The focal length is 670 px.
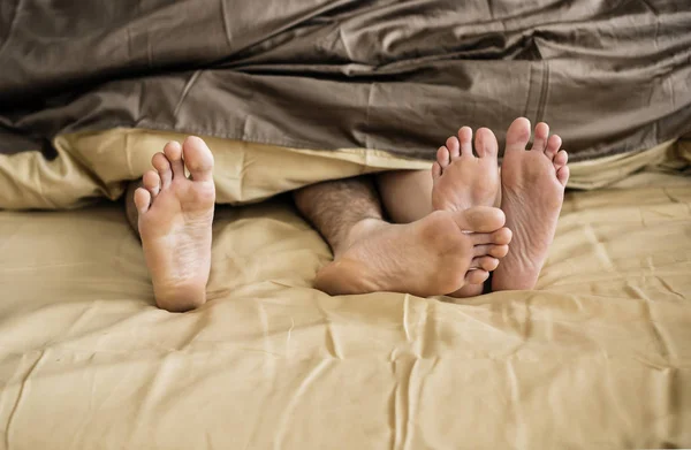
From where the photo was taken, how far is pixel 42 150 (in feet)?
3.48

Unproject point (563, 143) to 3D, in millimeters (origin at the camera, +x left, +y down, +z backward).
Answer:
(-365, -137, -1112)

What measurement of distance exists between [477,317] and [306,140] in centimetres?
41

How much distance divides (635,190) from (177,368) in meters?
0.88

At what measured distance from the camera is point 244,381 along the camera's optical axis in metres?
0.69

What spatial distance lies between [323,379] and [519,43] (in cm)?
70

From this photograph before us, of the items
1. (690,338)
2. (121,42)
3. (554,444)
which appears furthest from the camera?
(121,42)

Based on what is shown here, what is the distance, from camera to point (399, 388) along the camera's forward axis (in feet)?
2.21

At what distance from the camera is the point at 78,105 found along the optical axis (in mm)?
1037

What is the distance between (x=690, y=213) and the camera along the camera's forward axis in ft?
3.59

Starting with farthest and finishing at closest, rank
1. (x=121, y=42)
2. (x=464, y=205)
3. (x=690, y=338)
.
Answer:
(x=121, y=42) → (x=464, y=205) → (x=690, y=338)

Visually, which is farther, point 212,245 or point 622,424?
point 212,245

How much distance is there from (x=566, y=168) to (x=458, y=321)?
27cm

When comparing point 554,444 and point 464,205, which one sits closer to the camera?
point 554,444

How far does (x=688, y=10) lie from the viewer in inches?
45.9

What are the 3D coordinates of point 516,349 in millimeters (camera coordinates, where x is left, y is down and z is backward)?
(-185, 135, -721)

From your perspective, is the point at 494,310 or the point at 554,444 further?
the point at 494,310

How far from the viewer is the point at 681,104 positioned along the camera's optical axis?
1149mm

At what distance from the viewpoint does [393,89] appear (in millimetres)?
1062

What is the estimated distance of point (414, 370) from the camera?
695 mm

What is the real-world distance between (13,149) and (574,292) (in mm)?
868

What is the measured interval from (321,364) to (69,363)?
27cm

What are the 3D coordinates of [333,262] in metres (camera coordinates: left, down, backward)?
(0.02, 0.05, -0.91)
